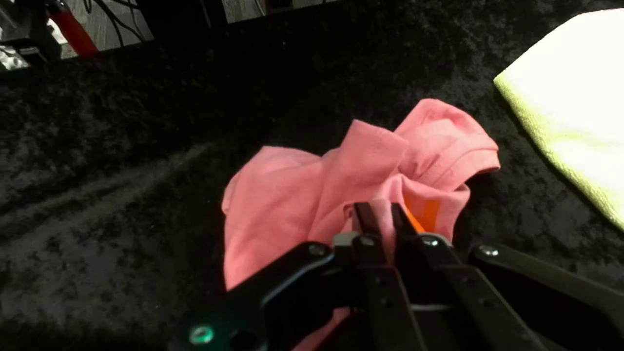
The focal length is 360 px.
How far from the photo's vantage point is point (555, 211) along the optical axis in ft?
0.756

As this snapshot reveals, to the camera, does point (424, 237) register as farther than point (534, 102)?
No

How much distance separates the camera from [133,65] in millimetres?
295

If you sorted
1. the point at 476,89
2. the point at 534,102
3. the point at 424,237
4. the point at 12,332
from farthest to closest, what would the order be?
1. the point at 476,89
2. the point at 534,102
3. the point at 12,332
4. the point at 424,237

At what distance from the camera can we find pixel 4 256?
22.6 cm

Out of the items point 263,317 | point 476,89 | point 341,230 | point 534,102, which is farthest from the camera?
point 476,89

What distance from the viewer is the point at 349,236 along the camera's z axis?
138 mm

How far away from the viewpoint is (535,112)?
24.9 cm

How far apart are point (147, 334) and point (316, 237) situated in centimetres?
11.4

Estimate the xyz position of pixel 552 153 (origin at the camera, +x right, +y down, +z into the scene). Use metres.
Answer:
(0.161, -0.016, 0.242)

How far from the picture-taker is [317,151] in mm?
255

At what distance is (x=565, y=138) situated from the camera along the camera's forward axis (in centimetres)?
23.8

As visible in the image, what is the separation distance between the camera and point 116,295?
21.5 cm

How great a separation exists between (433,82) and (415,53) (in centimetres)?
3.2

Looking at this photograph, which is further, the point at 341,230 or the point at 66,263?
the point at 66,263

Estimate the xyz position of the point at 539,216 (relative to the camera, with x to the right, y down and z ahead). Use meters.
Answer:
(0.144, 0.025, 0.229)

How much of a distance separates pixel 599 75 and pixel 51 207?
391 mm

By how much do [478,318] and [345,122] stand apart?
0.652ft

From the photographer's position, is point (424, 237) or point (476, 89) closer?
point (424, 237)

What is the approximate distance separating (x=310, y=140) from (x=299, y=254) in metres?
0.152

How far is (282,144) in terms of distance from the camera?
0.259 meters

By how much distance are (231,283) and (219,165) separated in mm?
94

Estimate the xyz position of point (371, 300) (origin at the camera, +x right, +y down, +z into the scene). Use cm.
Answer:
(1.4, 3.1, 8.9)
